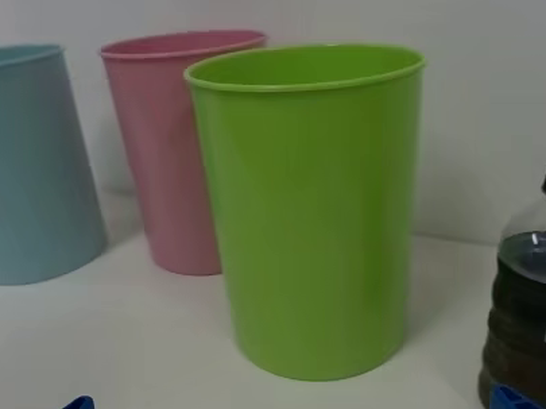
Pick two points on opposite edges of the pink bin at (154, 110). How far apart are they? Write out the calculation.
Real size ≈ 26.3 cm
Edge pixels: (182, 33), (192, 274)
Size in pixels = √((192 − 182)² + (274 − 33)²) = 241 px
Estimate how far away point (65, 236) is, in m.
0.563
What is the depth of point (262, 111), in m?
0.298
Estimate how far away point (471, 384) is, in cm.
38.9
